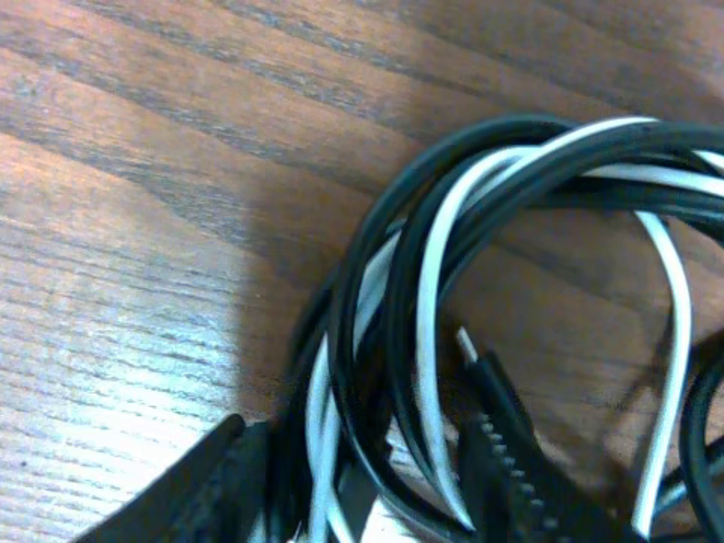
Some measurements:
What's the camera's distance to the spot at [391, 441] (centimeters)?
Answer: Roughly 10.3 cm.
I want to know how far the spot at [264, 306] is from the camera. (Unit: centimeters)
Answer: It's about 10.3 cm away.
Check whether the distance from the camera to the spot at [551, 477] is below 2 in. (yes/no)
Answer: no
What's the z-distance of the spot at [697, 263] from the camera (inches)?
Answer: The depth is 4.1 in.
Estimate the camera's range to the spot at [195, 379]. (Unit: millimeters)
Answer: Roughly 105 mm from the viewpoint.
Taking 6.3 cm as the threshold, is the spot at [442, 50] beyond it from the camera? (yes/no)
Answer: yes
